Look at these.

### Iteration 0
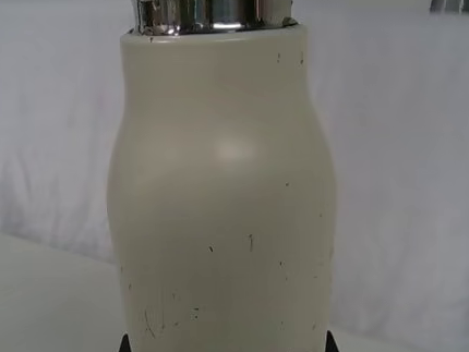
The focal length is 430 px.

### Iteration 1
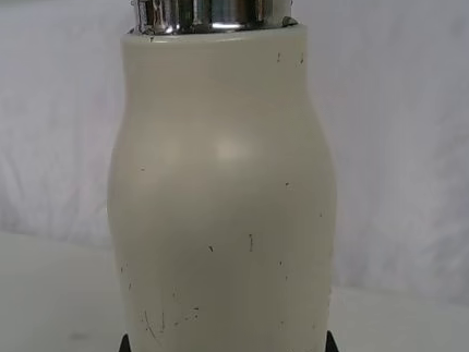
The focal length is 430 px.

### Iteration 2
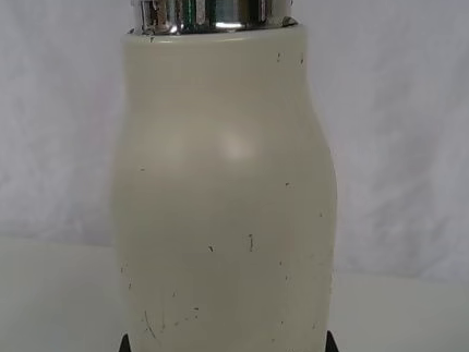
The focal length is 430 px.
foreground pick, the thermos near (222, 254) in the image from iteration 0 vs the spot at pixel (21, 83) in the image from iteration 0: The thermos near (222, 254) in the image from iteration 0
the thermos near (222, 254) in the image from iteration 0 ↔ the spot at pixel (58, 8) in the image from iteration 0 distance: 53.0cm
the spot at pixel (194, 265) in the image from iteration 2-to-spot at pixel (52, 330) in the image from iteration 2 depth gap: 19.9cm
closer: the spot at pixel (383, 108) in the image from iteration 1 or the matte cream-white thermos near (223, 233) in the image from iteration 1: The matte cream-white thermos near (223, 233) in the image from iteration 1
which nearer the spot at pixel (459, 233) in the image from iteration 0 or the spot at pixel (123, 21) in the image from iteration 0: The spot at pixel (459, 233) in the image from iteration 0
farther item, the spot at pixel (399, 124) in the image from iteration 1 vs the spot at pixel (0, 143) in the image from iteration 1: The spot at pixel (0, 143) in the image from iteration 1
